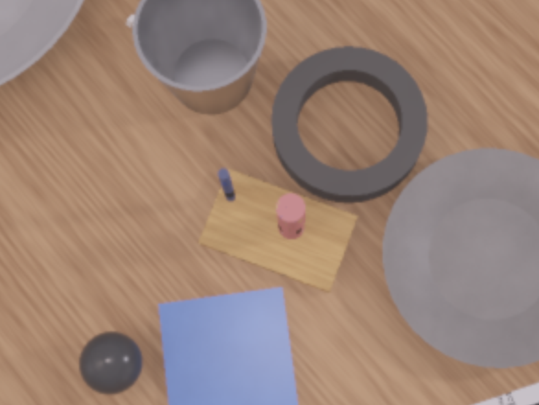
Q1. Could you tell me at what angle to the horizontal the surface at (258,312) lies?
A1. ~0°

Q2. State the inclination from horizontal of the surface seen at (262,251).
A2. ~0°

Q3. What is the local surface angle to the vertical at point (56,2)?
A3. ~63°

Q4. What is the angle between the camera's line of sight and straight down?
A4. ~13°

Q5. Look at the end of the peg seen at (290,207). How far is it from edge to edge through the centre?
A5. ~2 cm

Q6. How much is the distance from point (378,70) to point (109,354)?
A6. ~28 cm

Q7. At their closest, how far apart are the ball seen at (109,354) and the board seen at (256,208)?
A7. ~8 cm

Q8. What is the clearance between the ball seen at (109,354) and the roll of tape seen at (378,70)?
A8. ~16 cm

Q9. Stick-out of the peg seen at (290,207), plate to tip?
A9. ~6 cm

